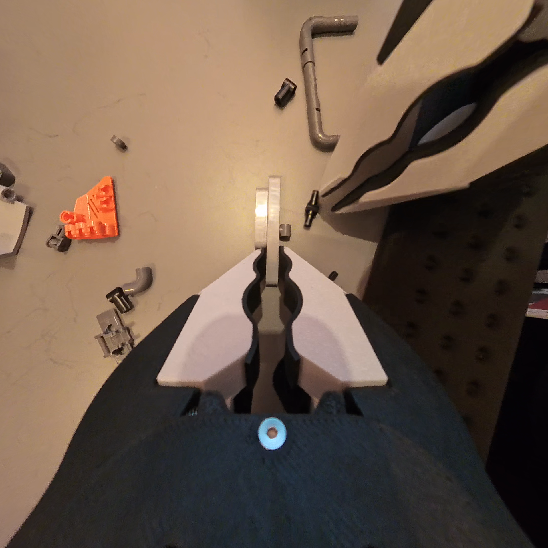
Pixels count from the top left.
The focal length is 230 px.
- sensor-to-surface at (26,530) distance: 1.6 inches
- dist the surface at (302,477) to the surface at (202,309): 2.4 inches
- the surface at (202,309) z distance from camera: 3.4 inches
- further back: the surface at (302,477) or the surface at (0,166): The surface at (0,166)
